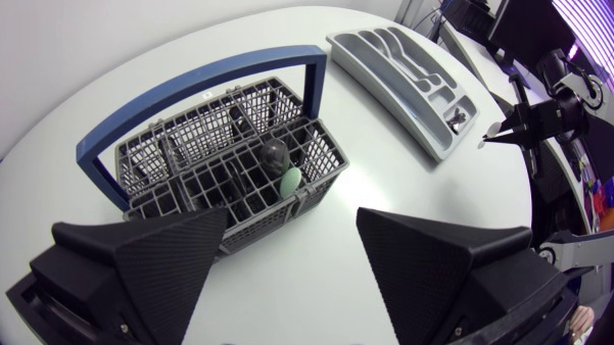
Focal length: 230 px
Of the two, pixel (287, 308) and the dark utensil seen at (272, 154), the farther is pixel (287, 308).
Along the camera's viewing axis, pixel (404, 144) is 414 mm out.
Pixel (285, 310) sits 259 mm from the camera.
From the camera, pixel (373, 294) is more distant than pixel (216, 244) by 193 mm.
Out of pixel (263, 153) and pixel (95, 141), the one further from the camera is pixel (263, 153).
